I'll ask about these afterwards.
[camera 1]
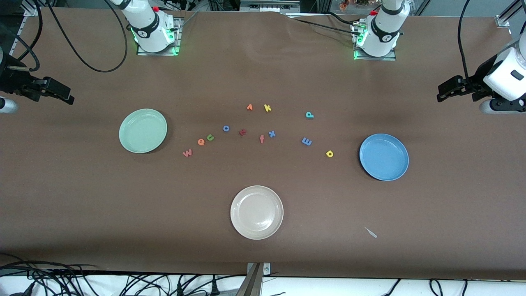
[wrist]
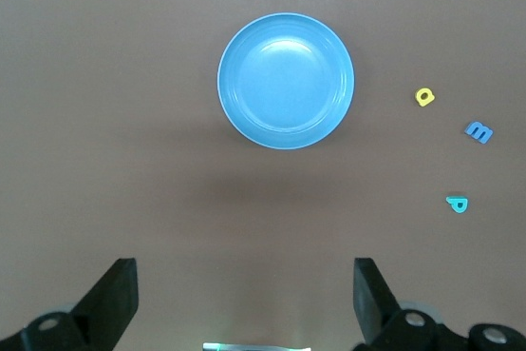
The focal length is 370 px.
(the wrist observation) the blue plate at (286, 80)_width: 20 cm
